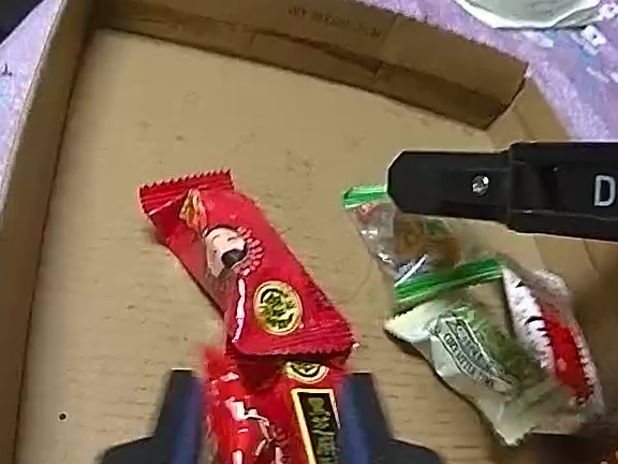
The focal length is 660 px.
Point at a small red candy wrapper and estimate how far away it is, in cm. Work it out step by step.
Pixel: (210, 226)
Edge pixels: (210, 296), (282, 240)
Size in the image = √((282 − 210)² + (296 − 240)²) = 91 px
Actual size ≈ 2.4 cm
Depth = focal length × actual size ÷ size in the image = 660 × 2.4 ÷ 91 = 17.4 cm
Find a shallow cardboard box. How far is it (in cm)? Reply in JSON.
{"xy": [175, 66], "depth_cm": 25.0}
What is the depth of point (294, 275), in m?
0.173
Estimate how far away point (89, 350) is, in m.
0.161
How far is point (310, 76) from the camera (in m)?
0.278
